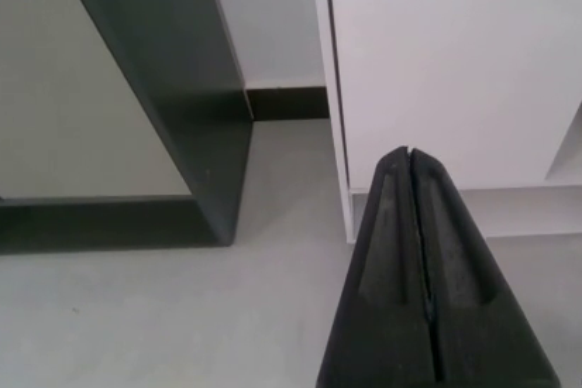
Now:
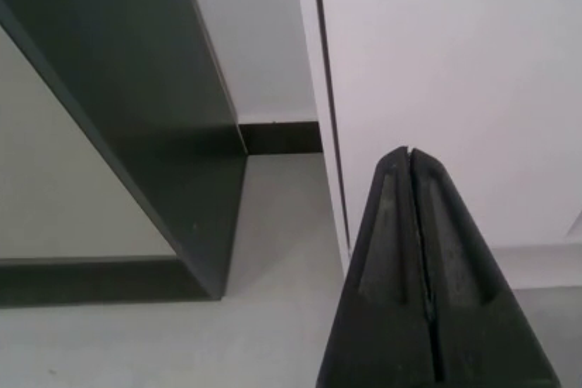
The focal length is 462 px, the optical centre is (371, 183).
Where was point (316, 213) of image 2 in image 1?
[319, 172]
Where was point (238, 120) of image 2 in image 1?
[246, 85]
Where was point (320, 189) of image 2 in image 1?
[322, 151]
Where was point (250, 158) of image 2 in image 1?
[255, 124]
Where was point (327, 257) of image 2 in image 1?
[330, 210]
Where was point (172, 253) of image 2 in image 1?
[188, 194]
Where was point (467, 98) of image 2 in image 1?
[451, 32]
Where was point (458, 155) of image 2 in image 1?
[445, 91]
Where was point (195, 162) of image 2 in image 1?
[208, 115]
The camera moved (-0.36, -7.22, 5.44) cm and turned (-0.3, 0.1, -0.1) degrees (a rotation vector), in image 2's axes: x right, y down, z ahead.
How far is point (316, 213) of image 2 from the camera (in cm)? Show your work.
Same point in image 1: (319, 172)
Lens distortion: small
With the camera's turn undone = (319, 172) rotated by (0.3, -0.1, 0.1) degrees = (318, 169)
Shift in y = 169 - 213 = -44 px
Pixels from centre = 169 - 183 = -14 px
Depth = (focal length * move down - pixels from centre * move ahead) / shift = (462 * (-7.22) - (-14) * 5.44) / (-44) = (-3335.64 - (-76.16)) / (-44) = -3259.48 / (-44) = 74.1 cm
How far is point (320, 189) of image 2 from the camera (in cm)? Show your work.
Same point in image 1: (322, 151)
Lens distortion: small
With the camera's turn undone = (322, 151) rotated by (0.3, -0.1, 0.1) degrees = (321, 148)
Shift in y = 148 - 189 = -41 px
Pixels from centre = 148 - 183 = -35 px
Depth = (focal length * move down - pixels from centre * move ahead) / shift = (462 * (-7.22) - (-35) * 5.44) / (-41) = (-3335.64 - (-190.4)) / (-41) = -3145.24 / (-41) = 76.7 cm
